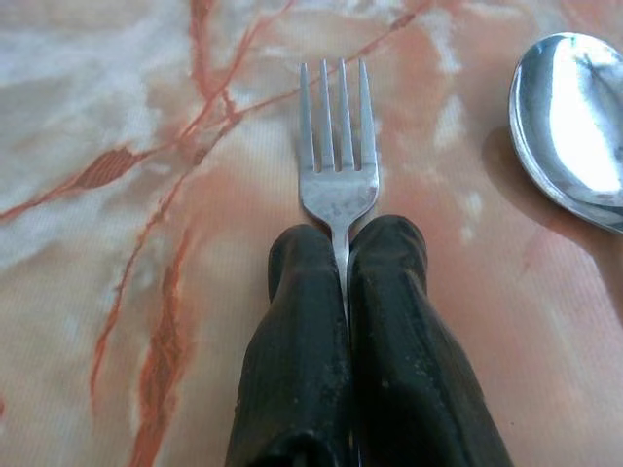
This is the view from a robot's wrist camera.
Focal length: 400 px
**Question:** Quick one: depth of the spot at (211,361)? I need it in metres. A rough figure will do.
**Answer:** The depth is 0.10 m.

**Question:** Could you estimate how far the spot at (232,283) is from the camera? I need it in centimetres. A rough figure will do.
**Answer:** 11 cm.

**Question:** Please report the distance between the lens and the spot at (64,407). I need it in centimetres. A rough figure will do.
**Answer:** Somewhere near 10 cm.

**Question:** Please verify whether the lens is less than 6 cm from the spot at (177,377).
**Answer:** nope

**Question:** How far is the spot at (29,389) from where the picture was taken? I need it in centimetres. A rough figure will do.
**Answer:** Maybe 10 cm.

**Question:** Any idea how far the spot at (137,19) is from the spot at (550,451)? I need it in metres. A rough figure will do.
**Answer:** Close to 0.22 m.

